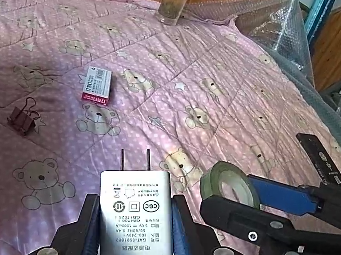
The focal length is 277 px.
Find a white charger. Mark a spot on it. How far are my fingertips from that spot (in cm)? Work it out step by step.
Where the fingertips would meet: at (134, 202), depth ~ 13.1 cm
White charger: at (136, 219), depth ~ 10.9 cm
Ahead = object depth - fingertip depth = 10.9 - 13.1 = -2.2 cm
Right of the fingertips ~ 0.1 cm
Down from the fingertips ~ 0.1 cm
Straight-line distance = sqrt(ahead**2 + right**2 + down**2) = sqrt((-2.2)**2 + 0.1**2 + 0.1**2) = 2.2 cm
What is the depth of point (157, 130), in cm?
38.9
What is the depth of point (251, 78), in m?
0.663
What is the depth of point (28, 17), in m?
0.514
